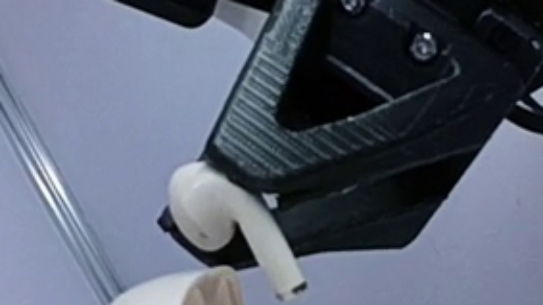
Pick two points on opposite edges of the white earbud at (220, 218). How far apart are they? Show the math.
Physical span: about 2.9 cm
Edges: (169, 184), (301, 272)
Span in pixels = sqrt((301 - 169)^2 + (272 - 184)^2) = 159 px
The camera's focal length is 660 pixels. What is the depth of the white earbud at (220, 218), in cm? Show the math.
Distance from the camera = focal length * physical span / span in pixels = 660 * 2.9 / 159 = 12.0 cm
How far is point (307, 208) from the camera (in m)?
0.128
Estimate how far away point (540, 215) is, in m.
0.691
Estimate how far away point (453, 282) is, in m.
0.737
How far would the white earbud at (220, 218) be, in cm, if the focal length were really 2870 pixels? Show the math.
Distance from the camera = focal length * physical span / span in pixels = 2870 * 2.9 / 159 = 52.3 cm
